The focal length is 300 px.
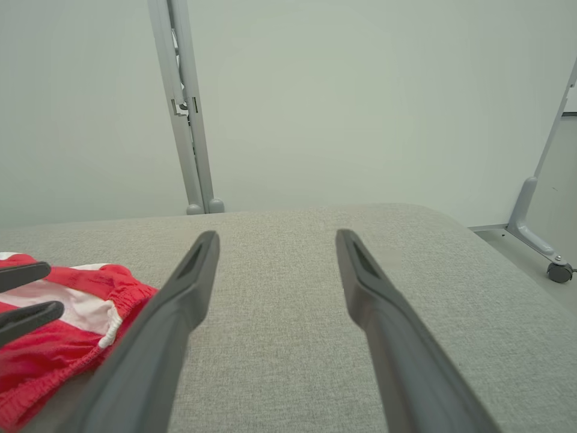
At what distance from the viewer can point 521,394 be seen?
20.9cm

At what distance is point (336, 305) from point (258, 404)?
11.0cm

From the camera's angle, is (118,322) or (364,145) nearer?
(118,322)

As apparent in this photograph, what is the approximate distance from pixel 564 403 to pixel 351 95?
25.33 inches

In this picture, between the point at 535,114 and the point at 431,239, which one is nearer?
the point at 431,239

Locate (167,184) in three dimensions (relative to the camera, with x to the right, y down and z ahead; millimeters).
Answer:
(-300, -79, 718)

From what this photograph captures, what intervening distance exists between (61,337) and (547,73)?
106.4 cm

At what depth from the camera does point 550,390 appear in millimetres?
212

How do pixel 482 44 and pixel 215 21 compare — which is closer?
pixel 215 21

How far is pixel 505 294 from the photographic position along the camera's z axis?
300 millimetres

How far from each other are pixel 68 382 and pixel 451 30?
88.0 cm

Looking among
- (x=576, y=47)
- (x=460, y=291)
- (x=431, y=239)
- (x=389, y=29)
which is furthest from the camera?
(x=576, y=47)

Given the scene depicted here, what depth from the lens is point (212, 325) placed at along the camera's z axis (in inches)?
9.86

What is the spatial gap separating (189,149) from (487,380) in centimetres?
66.7

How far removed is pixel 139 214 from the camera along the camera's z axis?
2.432 feet

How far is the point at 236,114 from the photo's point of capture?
0.68 m

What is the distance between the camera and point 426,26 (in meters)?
0.65

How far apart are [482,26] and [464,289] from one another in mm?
672

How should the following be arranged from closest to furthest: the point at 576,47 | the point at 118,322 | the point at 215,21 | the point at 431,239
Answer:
1. the point at 118,322
2. the point at 431,239
3. the point at 215,21
4. the point at 576,47

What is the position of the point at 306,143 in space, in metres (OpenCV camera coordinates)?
(0.044, -0.180, 0.736)

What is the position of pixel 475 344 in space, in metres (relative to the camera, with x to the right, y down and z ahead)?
(0.149, 0.103, 0.244)

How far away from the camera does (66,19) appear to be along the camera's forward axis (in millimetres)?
531

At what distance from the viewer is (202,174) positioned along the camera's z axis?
73.3 cm
